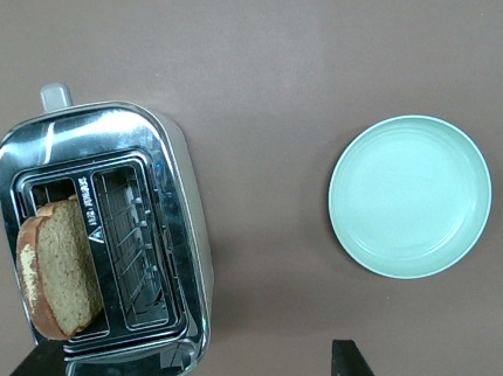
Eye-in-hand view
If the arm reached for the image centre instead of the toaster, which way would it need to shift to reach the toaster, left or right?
Left
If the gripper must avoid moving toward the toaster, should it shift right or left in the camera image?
Right
